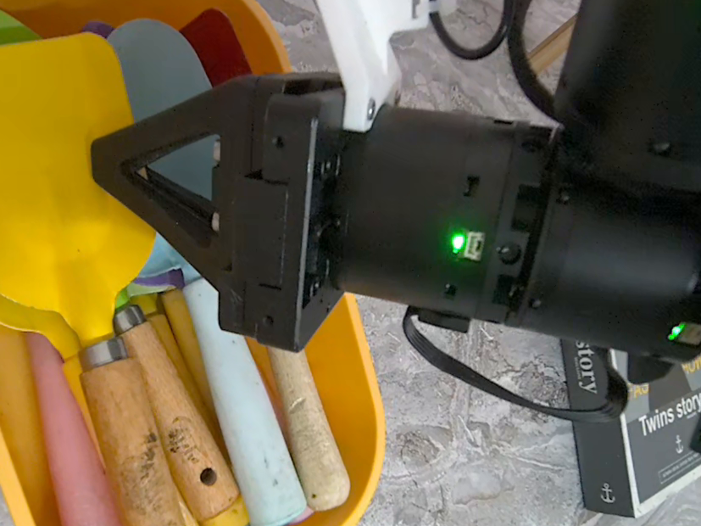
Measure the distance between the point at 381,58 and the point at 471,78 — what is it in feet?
0.98

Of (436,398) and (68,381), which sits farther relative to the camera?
(436,398)

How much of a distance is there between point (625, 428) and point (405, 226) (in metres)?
0.37

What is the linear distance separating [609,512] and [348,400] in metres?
0.30

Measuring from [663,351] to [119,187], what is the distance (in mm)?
167

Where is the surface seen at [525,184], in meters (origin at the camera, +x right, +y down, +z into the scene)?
(0.044, -0.018, 0.157)

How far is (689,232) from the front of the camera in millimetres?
145

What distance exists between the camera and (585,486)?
470 mm

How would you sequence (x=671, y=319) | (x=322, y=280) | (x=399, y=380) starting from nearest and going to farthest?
(x=671, y=319) < (x=322, y=280) < (x=399, y=380)

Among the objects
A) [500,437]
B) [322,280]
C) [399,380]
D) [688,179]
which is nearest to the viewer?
[688,179]

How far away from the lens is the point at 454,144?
0.16 metres

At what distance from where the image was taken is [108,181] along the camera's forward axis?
7.52 inches

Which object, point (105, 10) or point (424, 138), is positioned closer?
point (424, 138)

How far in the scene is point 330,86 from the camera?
16.3 centimetres

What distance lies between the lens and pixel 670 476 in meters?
0.48

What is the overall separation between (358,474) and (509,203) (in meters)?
0.15

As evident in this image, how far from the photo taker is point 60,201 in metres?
0.20

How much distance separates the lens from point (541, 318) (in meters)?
0.16

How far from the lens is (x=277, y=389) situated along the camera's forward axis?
9.79 inches

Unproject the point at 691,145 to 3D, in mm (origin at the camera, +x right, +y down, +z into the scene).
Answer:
(64, -20, 120)

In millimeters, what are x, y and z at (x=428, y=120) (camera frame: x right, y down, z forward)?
(20, -36, 169)

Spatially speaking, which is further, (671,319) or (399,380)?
(399,380)

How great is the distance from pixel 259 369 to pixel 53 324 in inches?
3.55
